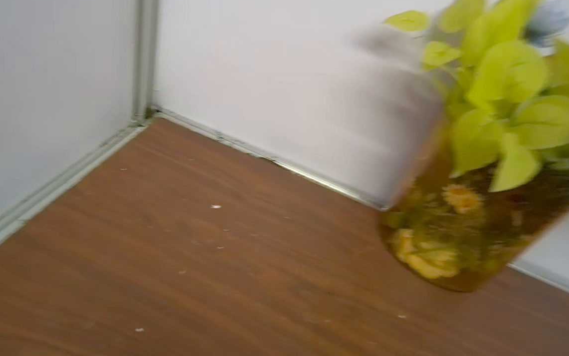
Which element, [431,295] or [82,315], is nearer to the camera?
[82,315]

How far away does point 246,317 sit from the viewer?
1.031 ft

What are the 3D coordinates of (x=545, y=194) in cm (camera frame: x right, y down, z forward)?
(23.1, 1.5, 35.4)

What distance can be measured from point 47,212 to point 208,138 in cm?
25.7

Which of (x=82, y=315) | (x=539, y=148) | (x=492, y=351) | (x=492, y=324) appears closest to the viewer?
(x=82, y=315)

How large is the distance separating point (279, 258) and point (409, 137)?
0.801 feet

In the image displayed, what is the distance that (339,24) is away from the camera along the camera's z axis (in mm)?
449

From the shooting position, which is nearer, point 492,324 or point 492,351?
point 492,351

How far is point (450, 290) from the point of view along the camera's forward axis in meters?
0.442

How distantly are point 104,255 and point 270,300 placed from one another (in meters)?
0.172

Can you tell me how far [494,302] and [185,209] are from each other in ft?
1.273

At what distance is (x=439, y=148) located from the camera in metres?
0.400

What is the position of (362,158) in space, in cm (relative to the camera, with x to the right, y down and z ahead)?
(10.8, -2.5, 52.3)

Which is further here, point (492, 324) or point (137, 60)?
point (137, 60)

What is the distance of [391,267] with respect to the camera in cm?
43.7

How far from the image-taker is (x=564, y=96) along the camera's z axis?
0.313 meters

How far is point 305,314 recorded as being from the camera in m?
0.342

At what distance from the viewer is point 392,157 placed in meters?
0.512

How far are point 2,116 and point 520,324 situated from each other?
2.009ft

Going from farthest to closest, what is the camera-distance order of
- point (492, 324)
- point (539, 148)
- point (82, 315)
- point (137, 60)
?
point (137, 60)
point (492, 324)
point (539, 148)
point (82, 315)

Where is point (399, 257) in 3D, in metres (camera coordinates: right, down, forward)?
(0.137, 0.094, 0.449)

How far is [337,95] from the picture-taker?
0.489 meters

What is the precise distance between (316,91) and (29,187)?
1.273 ft
